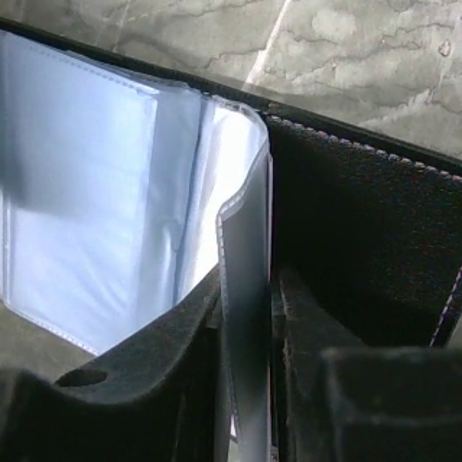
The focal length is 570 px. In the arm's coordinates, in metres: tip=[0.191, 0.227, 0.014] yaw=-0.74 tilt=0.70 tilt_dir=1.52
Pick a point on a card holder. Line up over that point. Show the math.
Card holder: pixel (96, 201)
Where the gripper would land: (278, 258)
Error right in the image ~ -0.052 m
Error up in the image ~ 0.012 m
Image right, in the arm's axes = (cos(yaw), sin(yaw)) = (cos(-0.74), sin(-0.74)) = (0.738, -0.674)
Image up, in the arm's axes = (-sin(yaw), cos(yaw)) = (0.674, 0.738)
Move = error right * image right + error up * image up = -0.052 * (0.738, -0.674) + 0.012 * (0.674, 0.738) = (-0.030, 0.044) m
Target = tip + move = (0.191, 0.227) + (-0.030, 0.044) = (0.161, 0.271) m
Length of the move = sqrt((-0.030)**2 + 0.044**2) = 0.053 m
Lined up already (within 0.02 m)? 0.053 >= 0.02, so no
